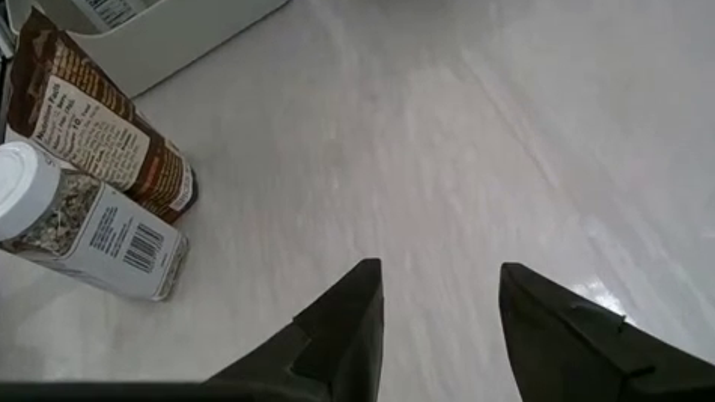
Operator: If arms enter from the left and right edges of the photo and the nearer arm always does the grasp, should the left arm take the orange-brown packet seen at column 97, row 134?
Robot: yes
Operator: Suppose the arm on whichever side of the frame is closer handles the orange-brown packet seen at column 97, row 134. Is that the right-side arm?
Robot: no
